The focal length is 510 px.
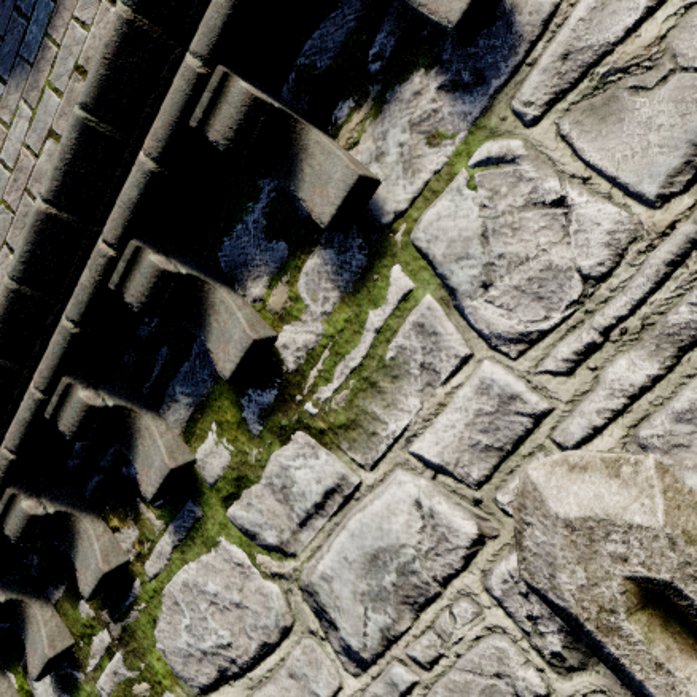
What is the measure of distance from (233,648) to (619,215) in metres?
3.23

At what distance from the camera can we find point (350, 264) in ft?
8.22

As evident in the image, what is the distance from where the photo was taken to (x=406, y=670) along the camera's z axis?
272 centimetres

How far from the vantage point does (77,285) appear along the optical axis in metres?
2.98

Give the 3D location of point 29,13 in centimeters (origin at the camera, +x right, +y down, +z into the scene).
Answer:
(-165, -177, 272)

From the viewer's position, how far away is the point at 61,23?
2.61m

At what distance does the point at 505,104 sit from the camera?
6.54 feet

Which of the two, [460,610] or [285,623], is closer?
[460,610]

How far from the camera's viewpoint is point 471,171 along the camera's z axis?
2.12m

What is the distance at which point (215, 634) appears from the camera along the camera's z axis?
3.41 m

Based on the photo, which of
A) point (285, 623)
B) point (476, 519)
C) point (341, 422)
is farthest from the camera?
point (285, 623)

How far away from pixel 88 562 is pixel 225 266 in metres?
2.22

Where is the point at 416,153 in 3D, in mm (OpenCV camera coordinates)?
(317, -900, 2235)

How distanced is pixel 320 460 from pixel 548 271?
153 centimetres

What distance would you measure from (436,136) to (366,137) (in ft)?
1.18

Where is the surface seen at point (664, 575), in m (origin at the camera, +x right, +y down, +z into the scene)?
(1.19, 0.84, 1.88)

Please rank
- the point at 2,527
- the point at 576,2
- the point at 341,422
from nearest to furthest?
the point at 576,2 → the point at 341,422 → the point at 2,527

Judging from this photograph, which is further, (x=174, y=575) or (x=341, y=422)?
(x=174, y=575)

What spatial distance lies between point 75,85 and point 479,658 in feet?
11.2

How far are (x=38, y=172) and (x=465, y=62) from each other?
2.31 meters

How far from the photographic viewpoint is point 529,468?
2.20 meters

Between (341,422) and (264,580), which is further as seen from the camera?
(264,580)

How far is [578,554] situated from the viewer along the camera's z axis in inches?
80.2
